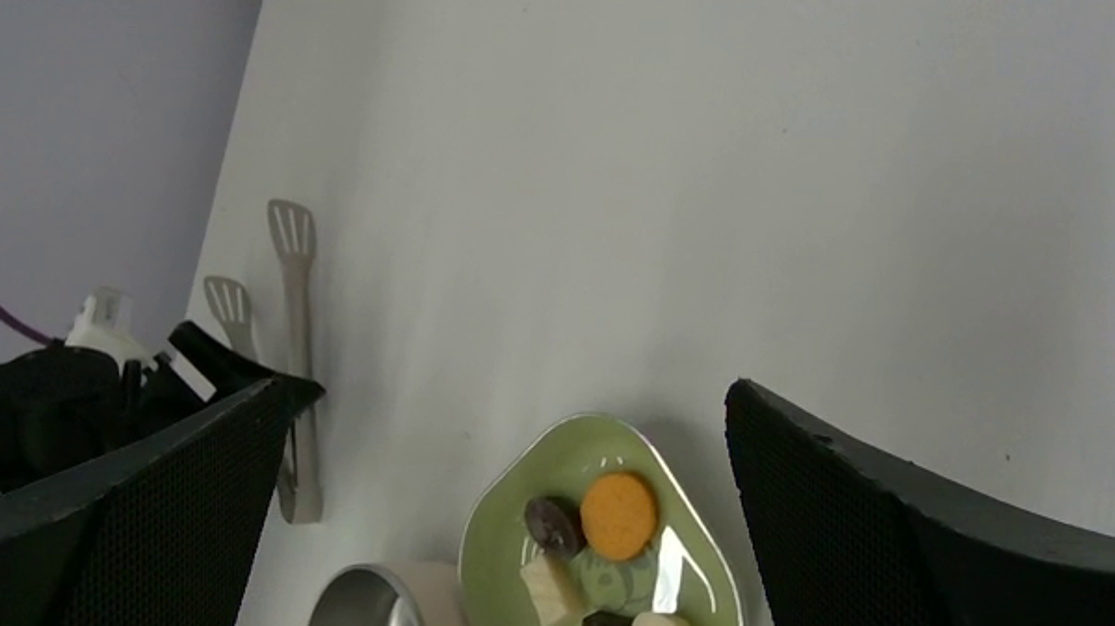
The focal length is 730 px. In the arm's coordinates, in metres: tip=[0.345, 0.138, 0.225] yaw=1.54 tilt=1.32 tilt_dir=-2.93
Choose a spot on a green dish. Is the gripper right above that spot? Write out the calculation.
Green dish: at (679, 574)
Going straight down, the gripper lands at: (856, 473)
Gap right in the picture ≈ -0.087 m
Gap up in the picture ≈ -0.041 m
Picture right, in the arm's axes = (cos(yaw), sin(yaw)) = (cos(1.54), sin(1.54)) = (0.031, 1.000)
Picture up, in the arm's axes = (-sin(yaw), cos(yaw)) = (-1.000, 0.031)
Move = gap right · picture right + gap up · picture up = -0.087 · (0.031, 1.000) + (-0.041) · (-1.000, 0.031) = (0.038, -0.088) m
New position = tip + move = (0.345, 0.138) + (0.038, -0.088) = (0.383, 0.050) m
Distance to move = √(0.038² + (-0.088)²) = 0.096 m
Lined up (within 0.02 m)? 0.096 ≥ 0.02, so no
